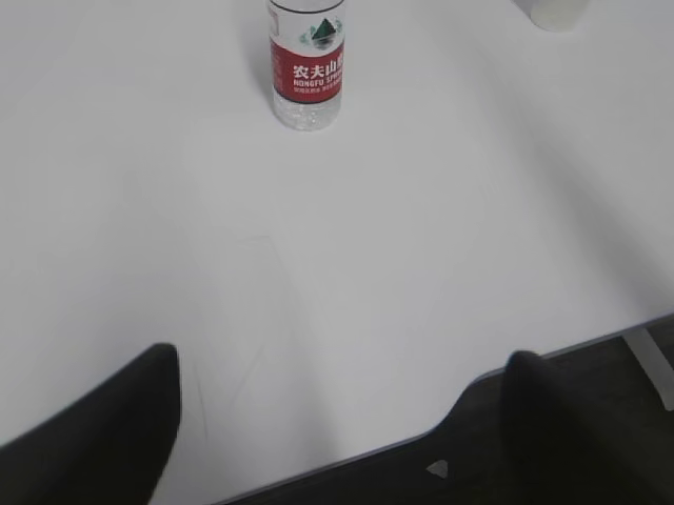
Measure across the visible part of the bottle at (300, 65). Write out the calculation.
Actual span ≈ 6.1 cm
Endpoints: (271, 65), (342, 65)
Span in the image = 342 - 271 = 71 px
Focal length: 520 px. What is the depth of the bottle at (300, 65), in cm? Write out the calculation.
Distance from the camera = focal length · actual span / span in the image = 520 · 6.1 / 71 = 44.7 cm
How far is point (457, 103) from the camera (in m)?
0.506
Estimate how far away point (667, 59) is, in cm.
55.4
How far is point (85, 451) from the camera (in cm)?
7.5
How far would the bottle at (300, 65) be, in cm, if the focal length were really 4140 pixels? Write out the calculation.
Distance from the camera = focal length · actual span / span in the image = 4140 · 6.1 / 71 = 355.7 cm
